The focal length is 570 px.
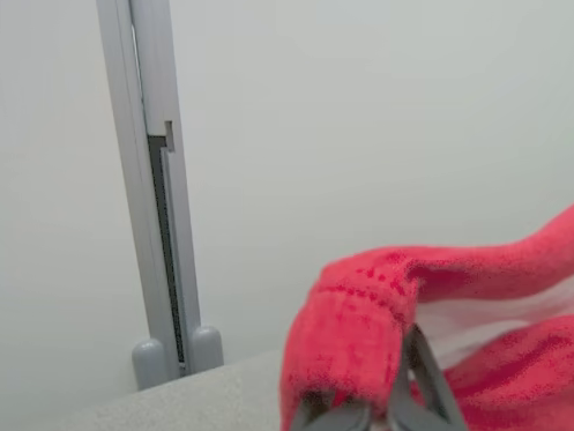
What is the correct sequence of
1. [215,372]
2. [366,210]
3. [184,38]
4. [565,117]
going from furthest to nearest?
1. [565,117]
2. [366,210]
3. [184,38]
4. [215,372]

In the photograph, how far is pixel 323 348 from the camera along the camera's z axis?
84mm

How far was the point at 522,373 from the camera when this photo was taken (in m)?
0.14

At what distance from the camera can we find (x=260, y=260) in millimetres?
760

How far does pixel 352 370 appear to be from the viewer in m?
0.08

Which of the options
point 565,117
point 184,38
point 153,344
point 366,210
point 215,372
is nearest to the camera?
point 215,372

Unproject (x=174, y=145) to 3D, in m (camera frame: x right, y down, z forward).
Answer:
(-0.120, -0.076, 0.678)

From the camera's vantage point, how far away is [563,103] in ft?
3.01

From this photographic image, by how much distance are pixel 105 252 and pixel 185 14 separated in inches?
10.61

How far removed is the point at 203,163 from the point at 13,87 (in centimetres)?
19.6

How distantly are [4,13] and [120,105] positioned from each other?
0.408ft

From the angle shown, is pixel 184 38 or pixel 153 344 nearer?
pixel 184 38

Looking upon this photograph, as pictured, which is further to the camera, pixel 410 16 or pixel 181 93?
pixel 410 16

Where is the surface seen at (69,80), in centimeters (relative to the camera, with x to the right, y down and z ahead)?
(-20.7, -12.9, 61.9)

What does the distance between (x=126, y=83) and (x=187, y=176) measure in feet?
0.38

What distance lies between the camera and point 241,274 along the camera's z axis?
75.6cm

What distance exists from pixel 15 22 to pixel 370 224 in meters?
0.47

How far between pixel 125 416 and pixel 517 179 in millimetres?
755

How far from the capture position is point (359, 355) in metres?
0.08

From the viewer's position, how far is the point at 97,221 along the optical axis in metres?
0.66

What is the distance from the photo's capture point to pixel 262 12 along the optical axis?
26.77 inches

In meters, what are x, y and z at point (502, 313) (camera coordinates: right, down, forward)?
(0.052, 0.023, 0.131)

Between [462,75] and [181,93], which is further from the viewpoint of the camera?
[462,75]
